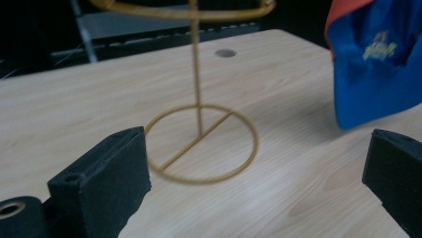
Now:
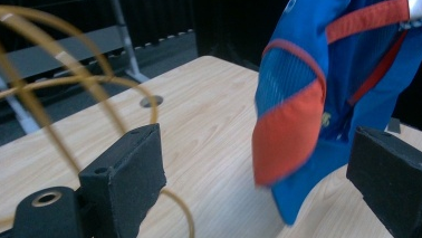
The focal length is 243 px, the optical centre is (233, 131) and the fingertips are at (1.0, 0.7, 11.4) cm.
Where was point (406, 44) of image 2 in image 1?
out of view
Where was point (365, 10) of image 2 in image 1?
out of view
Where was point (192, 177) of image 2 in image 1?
[259, 109]
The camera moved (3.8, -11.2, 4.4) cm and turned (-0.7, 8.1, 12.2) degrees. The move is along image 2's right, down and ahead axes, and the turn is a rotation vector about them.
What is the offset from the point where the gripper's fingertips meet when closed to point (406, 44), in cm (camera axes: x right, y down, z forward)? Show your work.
Match in image 1: out of view, so can't triangulate
Estimated depth ≈ 18.4 cm
Right of the camera ≈ 13.3 cm
Down from the camera ≈ -6.7 cm
From the fingertips = (right, down, depth) - fingertips = (13.3, -6.7, 18.4) - (1.0, 0.7, 11.4) = (12.3, -7.4, 7.0) cm
Between the fingers? no
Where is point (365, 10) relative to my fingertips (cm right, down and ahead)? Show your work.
Match in image 1: out of view, so can't triangulate
Estimated depth ≈ 15.7 cm
Right of the camera = (x - centre x) · depth / focal length = (365 - 233) · 15.7 / 243 = 8.5 cm
Down from the camera = (y - centre y) · depth / focal length = (10 - 131) · 15.7 / 243 = -7.8 cm
From the fingertips = (right, down, depth) - fingertips = (8.5, -7.8, 15.7) - (1.0, 0.7, 11.4) = (7.5, -8.5, 4.3) cm
Between the fingers? no
